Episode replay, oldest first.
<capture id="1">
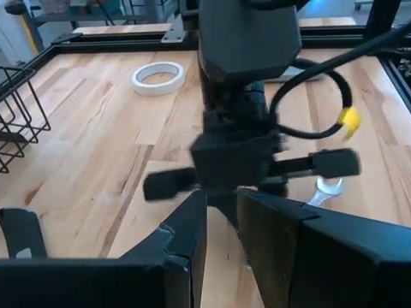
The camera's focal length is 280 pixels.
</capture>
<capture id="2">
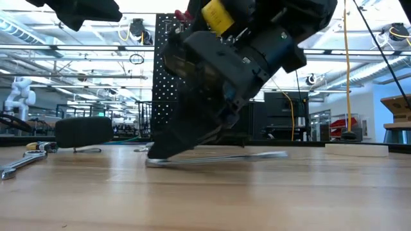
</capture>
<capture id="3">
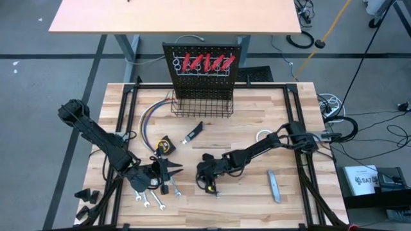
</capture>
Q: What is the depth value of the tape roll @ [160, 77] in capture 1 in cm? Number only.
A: 55.0
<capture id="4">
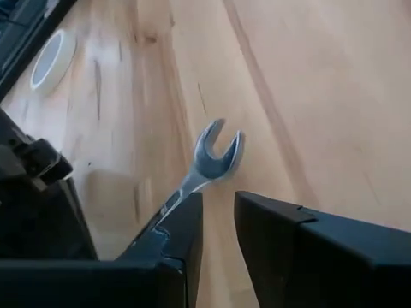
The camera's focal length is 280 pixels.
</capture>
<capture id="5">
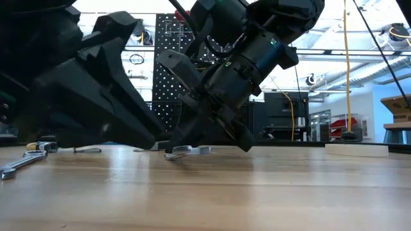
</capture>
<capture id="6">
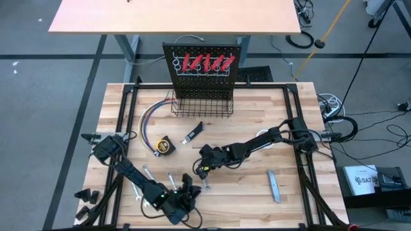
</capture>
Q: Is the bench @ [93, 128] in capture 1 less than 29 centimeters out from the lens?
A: No
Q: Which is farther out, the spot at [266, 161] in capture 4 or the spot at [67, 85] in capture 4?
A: spot at [67, 85] in capture 4
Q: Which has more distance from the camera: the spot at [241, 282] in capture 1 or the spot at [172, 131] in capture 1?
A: spot at [172, 131] in capture 1
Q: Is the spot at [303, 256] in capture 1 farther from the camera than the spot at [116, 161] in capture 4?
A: No
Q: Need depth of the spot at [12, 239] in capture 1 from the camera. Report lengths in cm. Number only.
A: 28.2
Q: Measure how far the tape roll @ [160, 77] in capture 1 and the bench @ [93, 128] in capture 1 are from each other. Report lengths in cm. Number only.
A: 17.7
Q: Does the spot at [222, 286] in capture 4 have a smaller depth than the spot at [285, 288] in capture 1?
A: No
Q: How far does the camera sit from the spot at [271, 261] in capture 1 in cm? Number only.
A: 7.9
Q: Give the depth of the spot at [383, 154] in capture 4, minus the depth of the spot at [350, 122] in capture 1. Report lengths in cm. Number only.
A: -14.0
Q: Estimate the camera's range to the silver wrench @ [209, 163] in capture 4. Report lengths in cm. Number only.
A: 15.0
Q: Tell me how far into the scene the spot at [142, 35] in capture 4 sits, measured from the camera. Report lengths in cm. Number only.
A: 26.6
